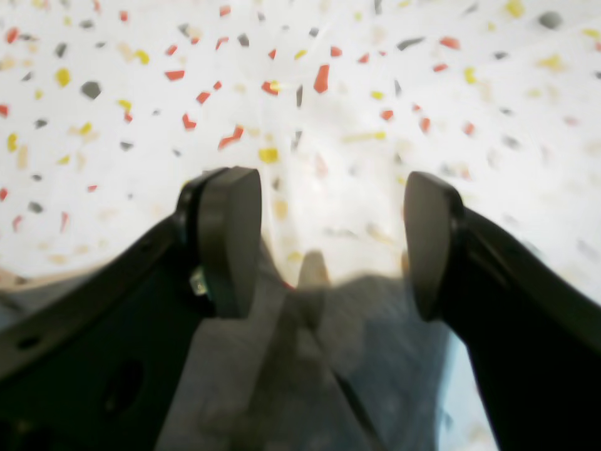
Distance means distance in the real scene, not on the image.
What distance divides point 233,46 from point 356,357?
0.710 feet

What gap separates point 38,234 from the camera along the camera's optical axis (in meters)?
0.24

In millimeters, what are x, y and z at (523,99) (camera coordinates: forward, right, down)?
(204, 140, -79)

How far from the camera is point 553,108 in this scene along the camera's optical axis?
0.657ft

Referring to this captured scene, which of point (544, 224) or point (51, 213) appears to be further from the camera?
point (51, 213)

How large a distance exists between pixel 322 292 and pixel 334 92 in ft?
0.42

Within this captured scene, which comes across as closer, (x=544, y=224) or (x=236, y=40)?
(x=544, y=224)

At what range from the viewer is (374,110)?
0.712ft

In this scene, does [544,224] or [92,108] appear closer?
[544,224]

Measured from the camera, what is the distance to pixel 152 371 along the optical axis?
77 mm

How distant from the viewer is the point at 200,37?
24.3cm

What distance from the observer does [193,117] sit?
0.23 metres

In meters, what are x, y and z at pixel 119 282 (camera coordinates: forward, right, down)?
(0.072, -0.036, 0.011)

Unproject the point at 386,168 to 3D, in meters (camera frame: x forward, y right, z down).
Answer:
(0.210, 0.054, -0.036)

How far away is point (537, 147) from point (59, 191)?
1.008ft

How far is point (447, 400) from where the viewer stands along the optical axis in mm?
186

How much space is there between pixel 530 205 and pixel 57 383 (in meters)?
0.23

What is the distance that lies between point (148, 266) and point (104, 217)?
0.597 feet

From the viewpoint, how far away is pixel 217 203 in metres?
0.09

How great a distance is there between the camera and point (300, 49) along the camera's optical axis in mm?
231

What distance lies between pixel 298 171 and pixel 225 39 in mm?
108
